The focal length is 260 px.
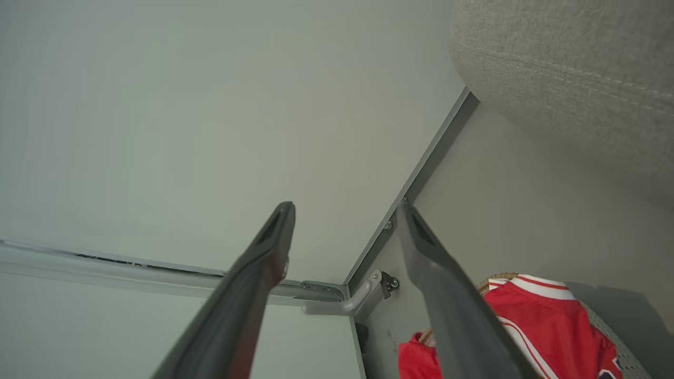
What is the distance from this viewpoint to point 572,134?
198mm

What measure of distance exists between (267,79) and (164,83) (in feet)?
0.690

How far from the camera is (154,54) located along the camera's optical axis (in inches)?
19.37

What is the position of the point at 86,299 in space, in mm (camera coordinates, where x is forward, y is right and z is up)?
(597, -607, -267)

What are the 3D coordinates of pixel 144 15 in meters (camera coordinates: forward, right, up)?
(0.456, -0.354, 0.321)

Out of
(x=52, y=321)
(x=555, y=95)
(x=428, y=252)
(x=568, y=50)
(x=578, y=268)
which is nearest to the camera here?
(x=428, y=252)

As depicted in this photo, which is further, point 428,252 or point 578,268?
point 578,268

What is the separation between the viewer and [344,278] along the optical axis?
96.0 centimetres

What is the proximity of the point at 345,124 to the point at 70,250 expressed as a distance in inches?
33.40

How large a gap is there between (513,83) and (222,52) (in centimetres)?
51.4

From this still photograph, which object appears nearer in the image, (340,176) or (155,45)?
(155,45)

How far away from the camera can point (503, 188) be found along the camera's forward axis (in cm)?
55.1

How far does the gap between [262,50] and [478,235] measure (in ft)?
2.018

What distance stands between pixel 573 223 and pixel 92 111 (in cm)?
94.1

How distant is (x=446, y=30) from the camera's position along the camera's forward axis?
0.549 metres

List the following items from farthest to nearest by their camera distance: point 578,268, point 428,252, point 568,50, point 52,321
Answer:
point 52,321 → point 578,268 → point 568,50 → point 428,252

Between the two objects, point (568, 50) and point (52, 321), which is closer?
point (568, 50)

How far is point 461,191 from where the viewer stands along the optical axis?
25.84 inches

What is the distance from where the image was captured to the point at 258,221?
0.755 m

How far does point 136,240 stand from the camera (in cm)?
72.0

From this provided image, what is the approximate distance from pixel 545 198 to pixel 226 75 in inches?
26.47

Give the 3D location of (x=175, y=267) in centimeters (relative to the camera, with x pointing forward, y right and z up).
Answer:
(80.2, -50.8, -24.6)

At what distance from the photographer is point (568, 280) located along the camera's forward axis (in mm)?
403
